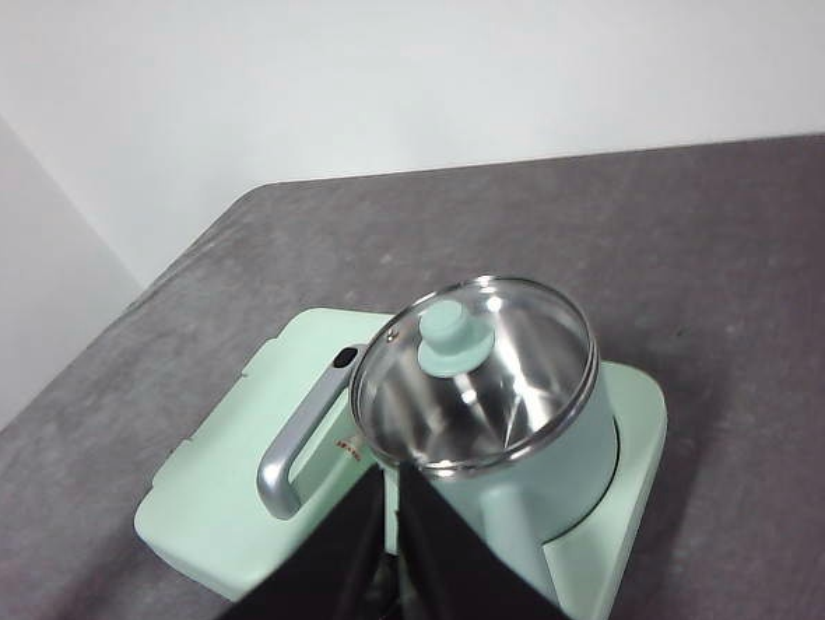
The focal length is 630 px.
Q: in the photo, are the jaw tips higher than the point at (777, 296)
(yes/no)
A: No.
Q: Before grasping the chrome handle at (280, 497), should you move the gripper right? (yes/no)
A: No.
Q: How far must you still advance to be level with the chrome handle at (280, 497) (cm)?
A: 25.3 cm.
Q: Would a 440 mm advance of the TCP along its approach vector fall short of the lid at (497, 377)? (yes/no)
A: No.
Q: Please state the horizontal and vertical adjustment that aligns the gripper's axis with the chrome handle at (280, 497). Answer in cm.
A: Left by 7.4 cm; down by 18.5 cm.
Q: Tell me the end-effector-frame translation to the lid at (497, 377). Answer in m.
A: Right by 0.069 m; down by 0.100 m; forward by 0.263 m.
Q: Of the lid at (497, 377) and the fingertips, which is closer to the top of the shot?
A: The lid at (497, 377).
